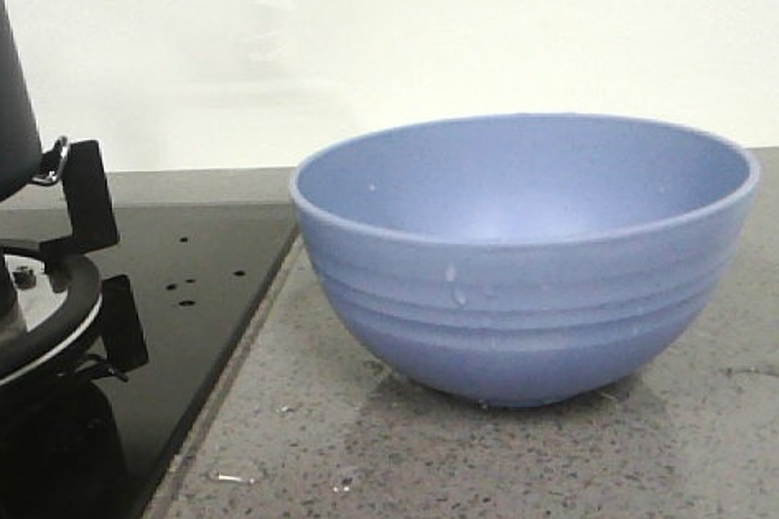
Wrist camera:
**Question:** Which side of the frame, right or left, is free of the blue bowl at (526, 259)?
**Answer:** Left.

**Question:** Which way does the blue bowl at (526, 259) travel if it's shoved outward, away from the photo's middle, right or left?
**Answer:** Right.

